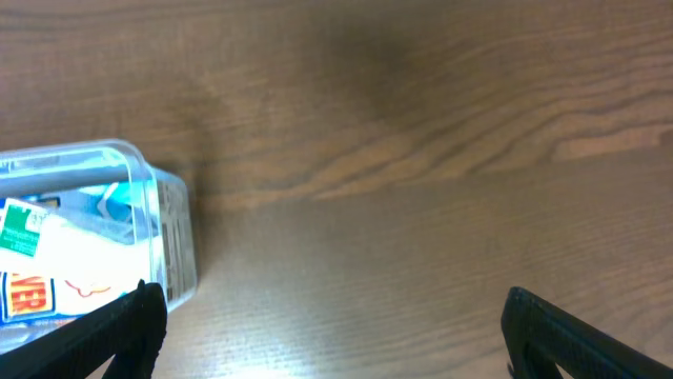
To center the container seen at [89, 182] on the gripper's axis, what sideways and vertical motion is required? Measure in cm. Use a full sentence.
To center the container seen at [89, 182] on the tool axis, the gripper moves 20.1 centimeters to the left and 4.0 centimeters down.
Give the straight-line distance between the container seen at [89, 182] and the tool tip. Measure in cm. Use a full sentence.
Measured at the fingertips, my distance to the container seen at [89, 182] is 27.3 centimeters.
